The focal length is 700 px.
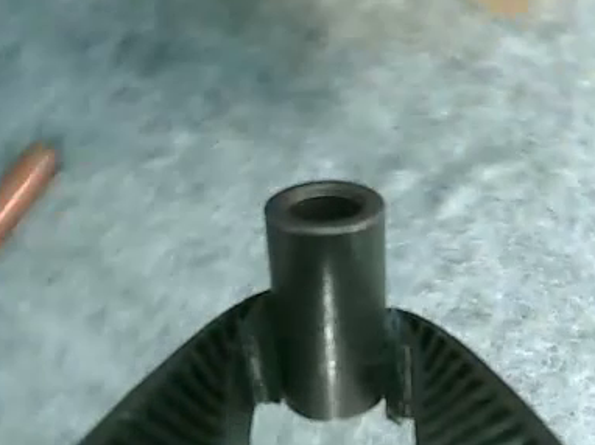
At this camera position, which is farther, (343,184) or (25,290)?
(25,290)

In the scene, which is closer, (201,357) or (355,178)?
(201,357)

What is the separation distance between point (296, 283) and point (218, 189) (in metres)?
0.081

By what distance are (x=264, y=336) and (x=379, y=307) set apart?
1.9 centimetres

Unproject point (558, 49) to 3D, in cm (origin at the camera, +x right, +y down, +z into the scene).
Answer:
(6.7, -4.5, 17.5)

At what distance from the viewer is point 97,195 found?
0.184m

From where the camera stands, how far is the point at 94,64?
0.182 m

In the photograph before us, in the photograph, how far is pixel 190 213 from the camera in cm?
18.3

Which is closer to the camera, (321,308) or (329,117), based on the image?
(321,308)

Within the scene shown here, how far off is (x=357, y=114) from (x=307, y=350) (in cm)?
8.5

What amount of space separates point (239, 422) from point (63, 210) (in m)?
0.102

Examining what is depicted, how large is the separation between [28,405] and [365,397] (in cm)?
10.9

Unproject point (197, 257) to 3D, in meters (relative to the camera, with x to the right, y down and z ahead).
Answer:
(-0.025, 0.009, 0.184)

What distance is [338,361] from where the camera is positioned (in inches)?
4.34

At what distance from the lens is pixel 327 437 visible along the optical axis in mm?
186

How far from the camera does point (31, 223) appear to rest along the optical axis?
0.609 ft

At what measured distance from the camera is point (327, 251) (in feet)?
0.336

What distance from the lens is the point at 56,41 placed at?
0.182 metres

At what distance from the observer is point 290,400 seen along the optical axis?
11.7cm

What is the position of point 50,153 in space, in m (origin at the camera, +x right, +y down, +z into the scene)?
(-0.061, -0.017, 0.182)

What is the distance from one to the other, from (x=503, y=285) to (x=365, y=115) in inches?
2.26
